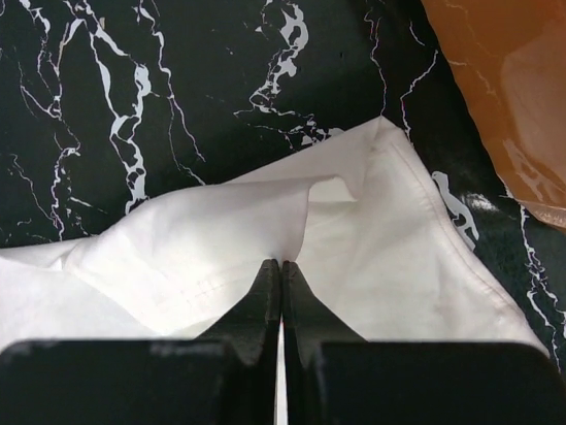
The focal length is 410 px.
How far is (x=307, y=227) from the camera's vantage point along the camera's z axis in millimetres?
243

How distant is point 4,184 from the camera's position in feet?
0.990

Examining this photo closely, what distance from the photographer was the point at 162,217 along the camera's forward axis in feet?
0.735

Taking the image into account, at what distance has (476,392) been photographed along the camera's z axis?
3.1 centimetres

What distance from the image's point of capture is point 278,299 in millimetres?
108

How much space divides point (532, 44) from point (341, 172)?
0.133 metres

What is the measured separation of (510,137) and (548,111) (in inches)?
2.01

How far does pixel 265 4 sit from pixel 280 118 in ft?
0.229

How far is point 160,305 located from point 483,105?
0.211 metres

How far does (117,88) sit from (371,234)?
7.69 inches

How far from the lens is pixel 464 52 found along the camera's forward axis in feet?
0.547

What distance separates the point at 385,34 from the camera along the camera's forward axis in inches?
9.19

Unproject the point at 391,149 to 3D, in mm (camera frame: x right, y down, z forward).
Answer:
(62, -36, 229)

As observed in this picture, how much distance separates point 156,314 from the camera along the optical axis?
10.21 inches

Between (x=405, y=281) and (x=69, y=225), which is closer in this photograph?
(x=405, y=281)

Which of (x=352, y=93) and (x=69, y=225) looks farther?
(x=69, y=225)

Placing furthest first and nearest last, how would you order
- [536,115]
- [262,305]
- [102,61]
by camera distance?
[102,61] > [536,115] > [262,305]

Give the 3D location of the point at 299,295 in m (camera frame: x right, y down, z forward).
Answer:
(0.004, 0.022, 0.106)

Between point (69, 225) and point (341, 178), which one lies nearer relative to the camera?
point (341, 178)

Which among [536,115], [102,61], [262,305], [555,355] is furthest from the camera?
[102,61]

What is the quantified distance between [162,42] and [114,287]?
6.41 inches

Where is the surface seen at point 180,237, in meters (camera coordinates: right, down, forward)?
(-0.056, 0.014, 0.221)

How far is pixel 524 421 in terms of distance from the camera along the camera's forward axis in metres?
0.029
